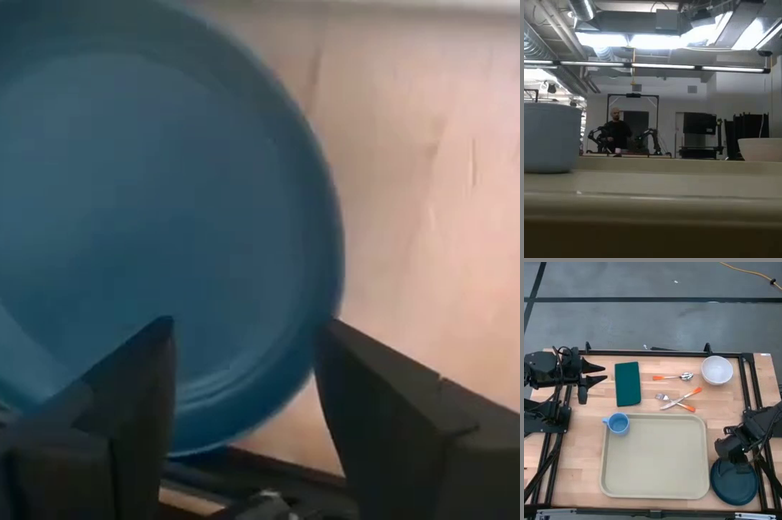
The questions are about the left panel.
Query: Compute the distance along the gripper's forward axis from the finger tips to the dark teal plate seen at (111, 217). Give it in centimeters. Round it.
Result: about 9 centimeters
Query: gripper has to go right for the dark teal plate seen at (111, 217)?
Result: nope
